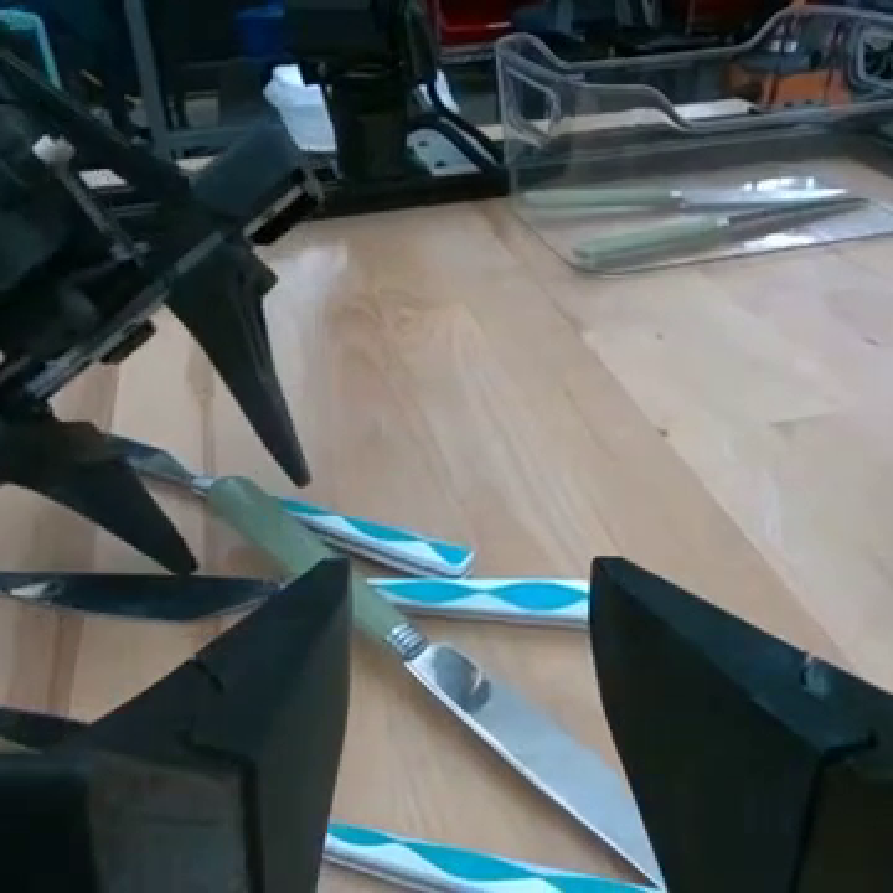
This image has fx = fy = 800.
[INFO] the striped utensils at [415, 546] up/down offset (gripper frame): Down 7.5 centimeters.
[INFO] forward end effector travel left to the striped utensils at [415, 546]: 15.6 centimeters.
